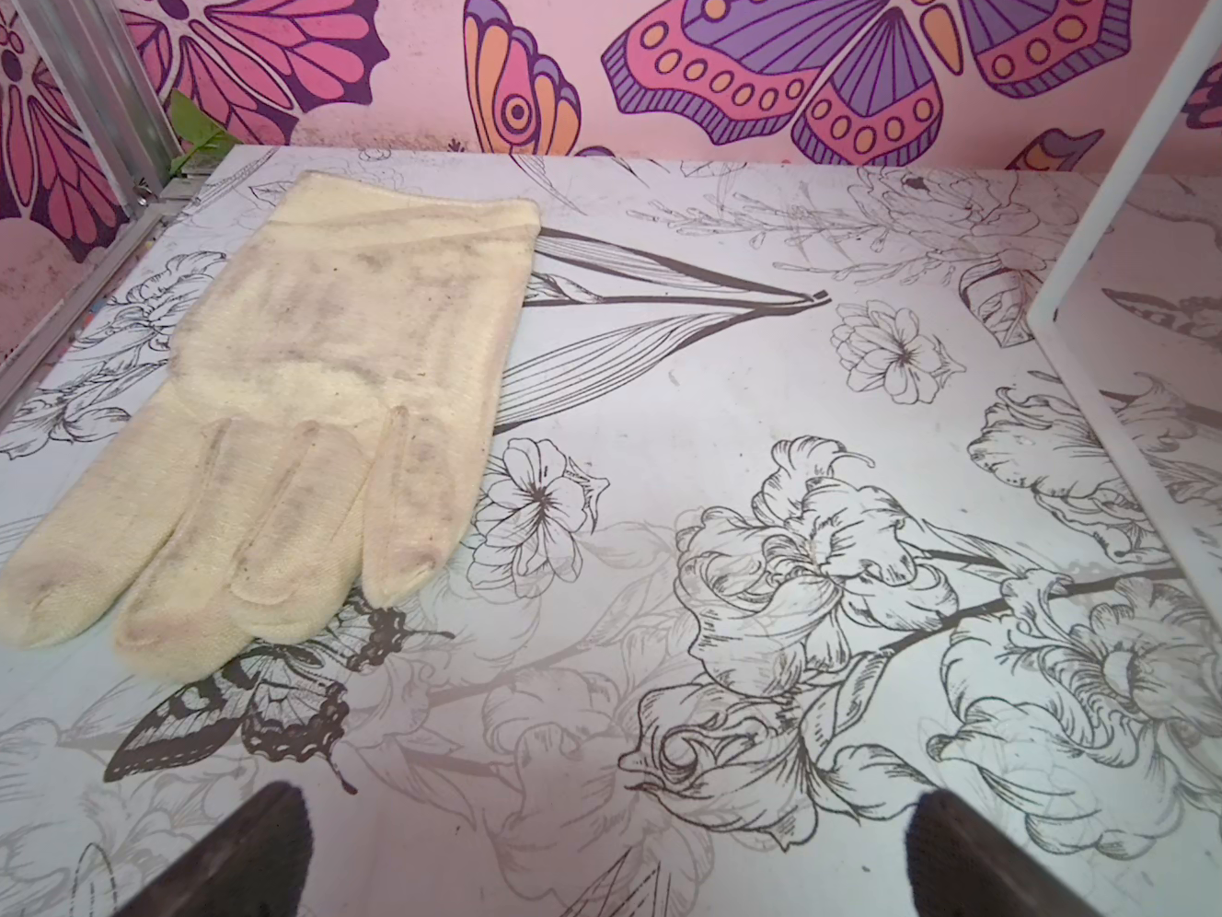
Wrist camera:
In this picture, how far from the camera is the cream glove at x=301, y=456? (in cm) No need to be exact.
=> 21cm
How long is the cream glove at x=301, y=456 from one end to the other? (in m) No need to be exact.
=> 0.24m
